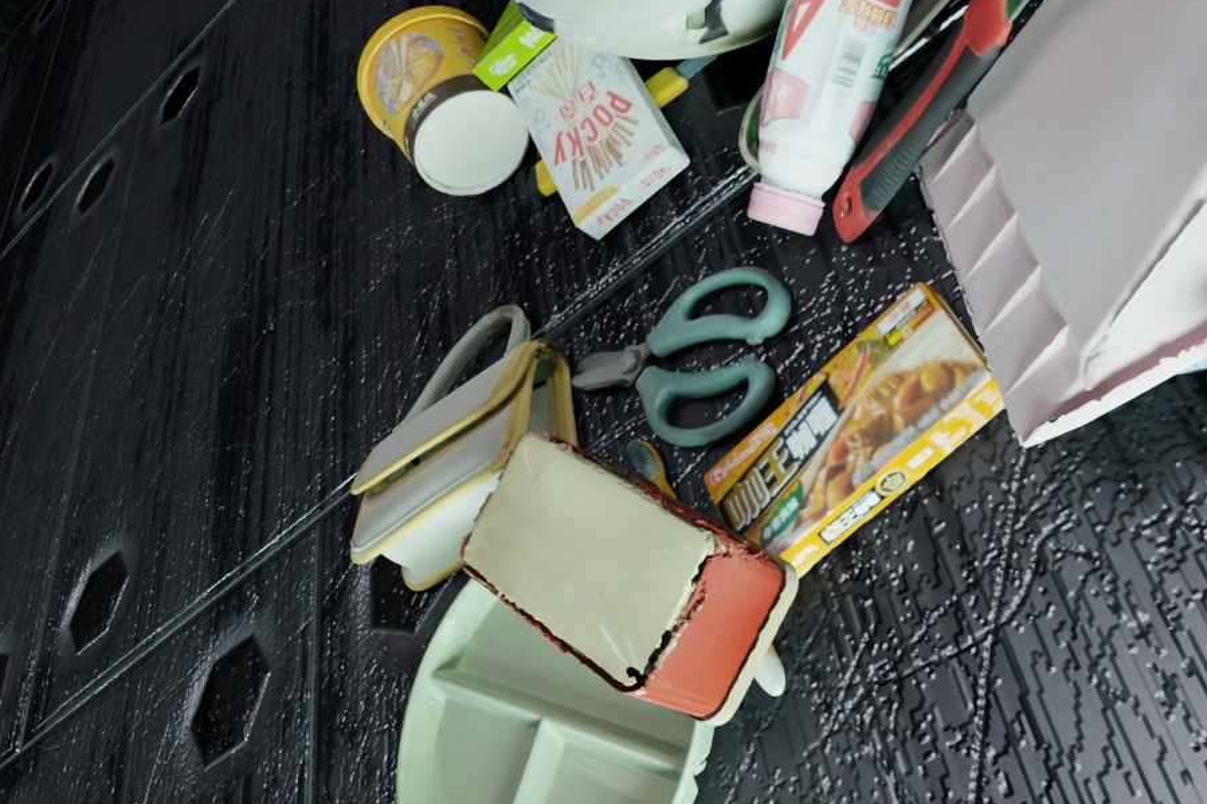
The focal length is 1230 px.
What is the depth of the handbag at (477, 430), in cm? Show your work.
Endpoints: (553, 345), (355, 563)
Physical size ~ 19.4 cm
Size in the image = sqrt((553 - 355)**2 + (563 - 345)**2) = 294 px
Distance from the camera = focal length * physical size / size in the image = 1230 * 19.4 / 294 = 81.2 cm
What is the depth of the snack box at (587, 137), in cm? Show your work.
Endpoints: (545, 48), (641, 205)
Physical size ~ 12.8 cm
Size in the image = sqrt((641 - 545)**2 + (205 - 48)**2) = 184 px
Distance from the camera = focal length * physical size / size in the image = 1230 * 12.8 / 184 = 85.6 cm
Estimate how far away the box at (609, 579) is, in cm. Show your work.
Endpoints: (480, 510), (782, 686)
Physical size ~ 16.9 cm
Size in the image = sqrt((782 - 480)**2 + (686 - 510)**2) = 350 px
Distance from the camera = focal length * physical size / size in the image = 1230 * 16.9 / 350 = 59.4 cm
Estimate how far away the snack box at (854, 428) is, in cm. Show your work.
Endpoints: (729, 527), (966, 330)
Physical size ~ 15.0 cm
Size in the image = sqrt((966 - 729)**2 + (527 - 330)**2) = 308 px
Distance from the camera = focal length * physical size / size in the image = 1230 * 15.0 / 308 = 59.9 cm
